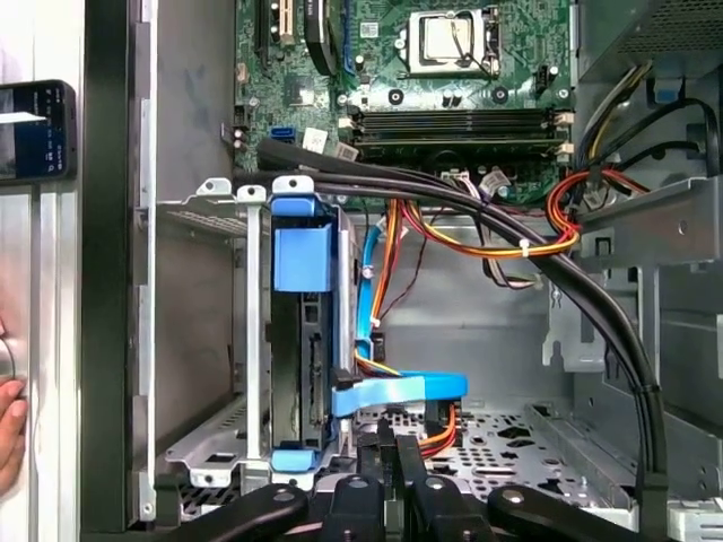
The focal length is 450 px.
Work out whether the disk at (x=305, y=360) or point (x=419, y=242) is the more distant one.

point (x=419, y=242)

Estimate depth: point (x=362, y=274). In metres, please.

0.264 m

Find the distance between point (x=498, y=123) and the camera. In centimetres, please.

31.1 cm

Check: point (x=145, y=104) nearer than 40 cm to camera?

yes

